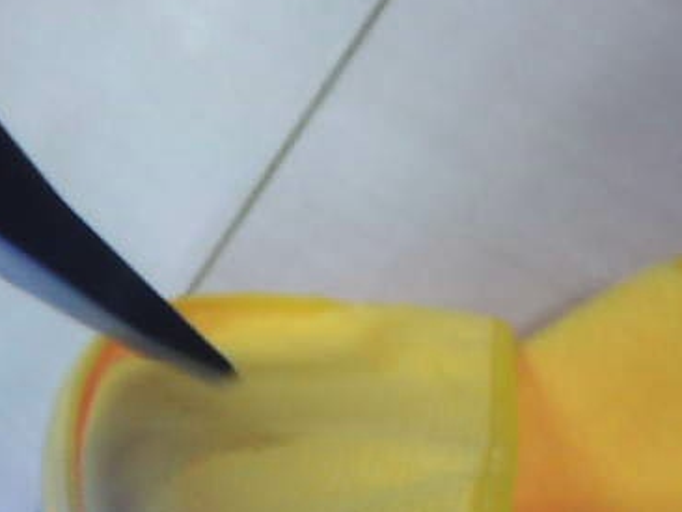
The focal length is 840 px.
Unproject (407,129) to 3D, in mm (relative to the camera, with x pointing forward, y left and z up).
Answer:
(272, -21, 40)

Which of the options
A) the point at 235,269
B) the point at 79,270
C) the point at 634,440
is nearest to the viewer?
the point at 79,270

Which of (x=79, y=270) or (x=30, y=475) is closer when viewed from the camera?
(x=79, y=270)

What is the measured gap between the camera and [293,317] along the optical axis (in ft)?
0.870

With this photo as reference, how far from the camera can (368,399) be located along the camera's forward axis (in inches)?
9.17

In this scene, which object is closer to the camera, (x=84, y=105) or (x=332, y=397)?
(x=332, y=397)

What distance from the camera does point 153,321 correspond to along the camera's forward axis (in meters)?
0.125

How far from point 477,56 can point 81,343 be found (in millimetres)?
164

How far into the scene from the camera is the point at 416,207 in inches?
10.51

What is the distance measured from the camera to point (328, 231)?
0.274 metres

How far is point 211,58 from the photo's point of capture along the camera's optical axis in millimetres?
298

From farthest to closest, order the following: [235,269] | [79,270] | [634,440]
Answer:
[235,269] > [634,440] > [79,270]

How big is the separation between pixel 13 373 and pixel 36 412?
0.017 m

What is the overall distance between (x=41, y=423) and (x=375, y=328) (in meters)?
0.127

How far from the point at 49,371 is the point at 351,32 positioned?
157 mm

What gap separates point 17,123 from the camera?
1.046 feet

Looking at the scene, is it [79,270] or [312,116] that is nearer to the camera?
[79,270]

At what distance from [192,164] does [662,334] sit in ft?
0.526

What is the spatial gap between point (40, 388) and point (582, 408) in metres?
0.185

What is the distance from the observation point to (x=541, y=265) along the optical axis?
25.3cm

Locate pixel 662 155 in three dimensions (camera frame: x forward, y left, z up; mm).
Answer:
(248, -92, 29)

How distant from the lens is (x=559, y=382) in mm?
232

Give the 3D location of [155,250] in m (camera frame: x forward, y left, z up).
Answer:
(0.292, 0.064, 0.002)
